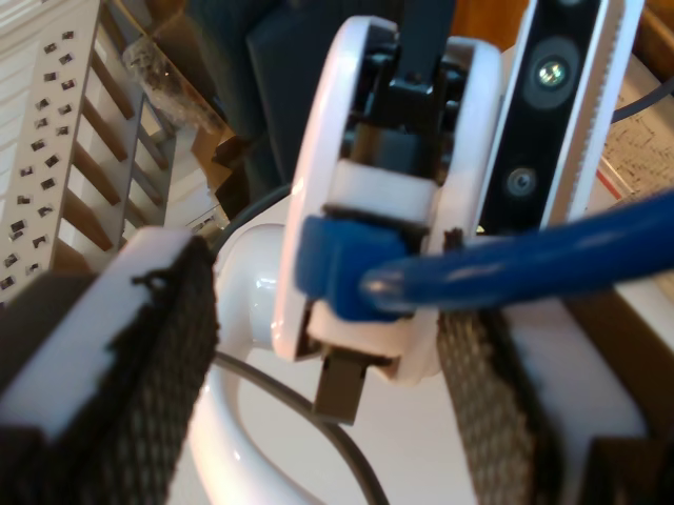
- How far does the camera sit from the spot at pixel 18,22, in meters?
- 3.462 m.
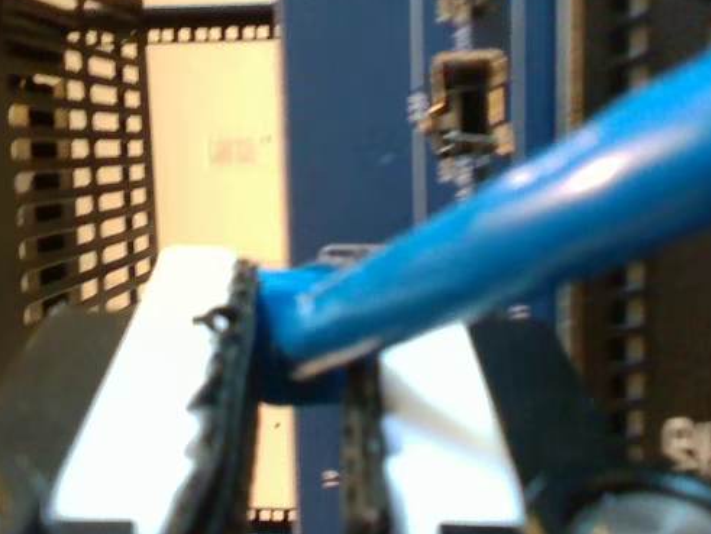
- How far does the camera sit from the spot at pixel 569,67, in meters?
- 0.128 m.
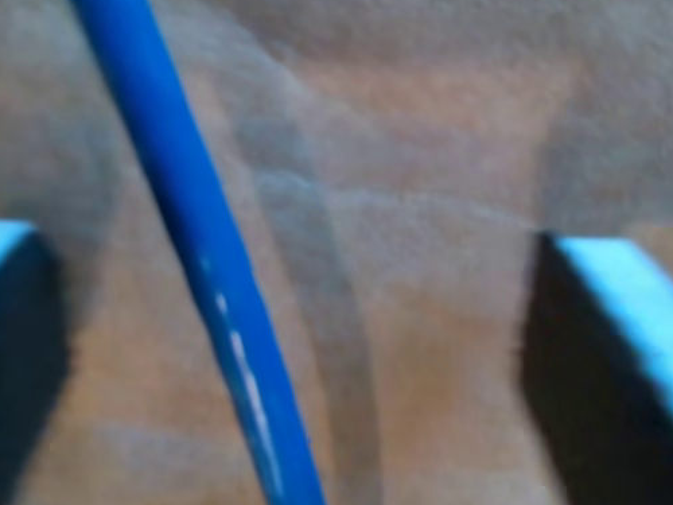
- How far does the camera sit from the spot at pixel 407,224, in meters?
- 0.162 m.
